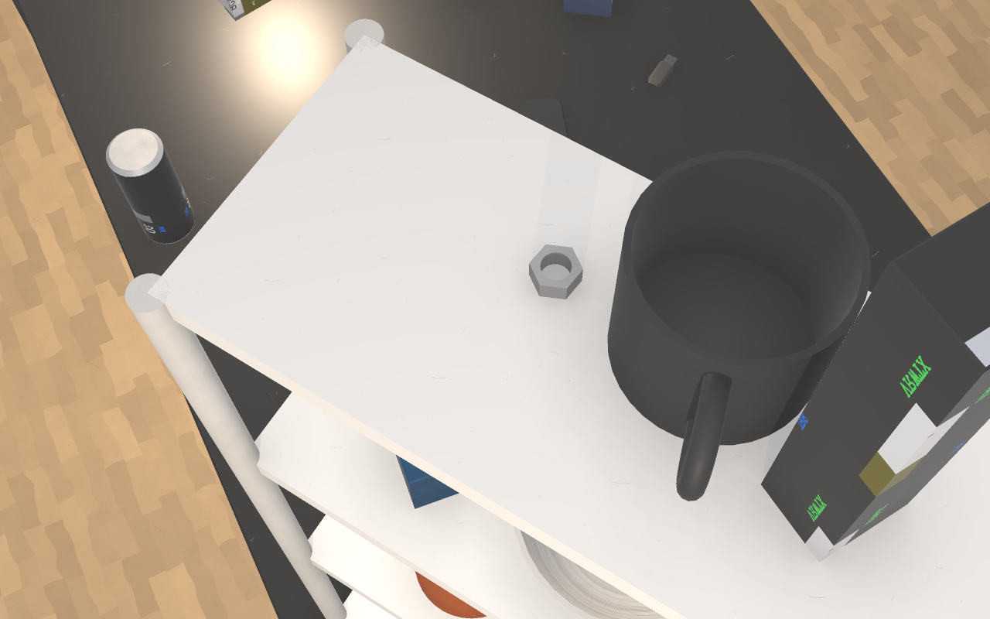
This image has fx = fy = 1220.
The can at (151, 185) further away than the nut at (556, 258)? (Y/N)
Y

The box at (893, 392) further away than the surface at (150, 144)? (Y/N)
N

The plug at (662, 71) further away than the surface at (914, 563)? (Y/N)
Y

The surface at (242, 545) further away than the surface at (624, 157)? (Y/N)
Y

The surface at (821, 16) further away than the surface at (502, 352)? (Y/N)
Y

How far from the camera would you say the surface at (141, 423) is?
184 centimeters

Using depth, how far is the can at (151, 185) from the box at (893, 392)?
92 centimeters

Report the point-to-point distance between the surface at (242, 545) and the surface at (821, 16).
134 centimeters

